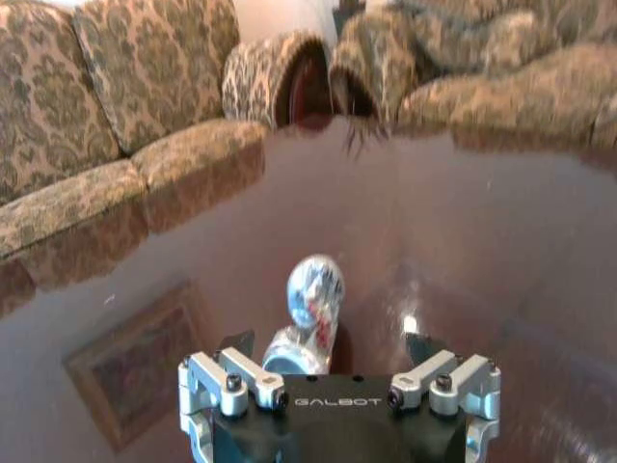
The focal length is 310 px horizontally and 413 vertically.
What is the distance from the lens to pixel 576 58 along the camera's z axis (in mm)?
985

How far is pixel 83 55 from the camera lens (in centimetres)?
139.4

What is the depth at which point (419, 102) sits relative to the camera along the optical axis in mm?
1080

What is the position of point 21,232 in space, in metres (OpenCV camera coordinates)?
(-0.844, -0.006, 0.906)

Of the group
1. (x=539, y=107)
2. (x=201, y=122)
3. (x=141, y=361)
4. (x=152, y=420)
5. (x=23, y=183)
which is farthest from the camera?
(x=201, y=122)

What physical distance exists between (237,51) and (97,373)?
1.573m

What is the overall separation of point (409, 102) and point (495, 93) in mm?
282

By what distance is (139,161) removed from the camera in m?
1.296

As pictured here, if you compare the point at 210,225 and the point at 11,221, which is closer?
the point at 210,225

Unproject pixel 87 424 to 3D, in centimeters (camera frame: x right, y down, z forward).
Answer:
(-18.4, 11.7, 25.5)

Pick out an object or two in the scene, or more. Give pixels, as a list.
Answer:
- bottle [306,314]
- desk [463,232]

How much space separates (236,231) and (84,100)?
1360 millimetres

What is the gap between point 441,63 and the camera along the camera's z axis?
1176 millimetres

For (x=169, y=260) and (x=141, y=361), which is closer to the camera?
(x=141, y=361)

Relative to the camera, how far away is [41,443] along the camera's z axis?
0.248 metres

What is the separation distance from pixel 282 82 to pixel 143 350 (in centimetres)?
109.3

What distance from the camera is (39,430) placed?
0.259 metres

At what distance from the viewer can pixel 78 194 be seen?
1027mm
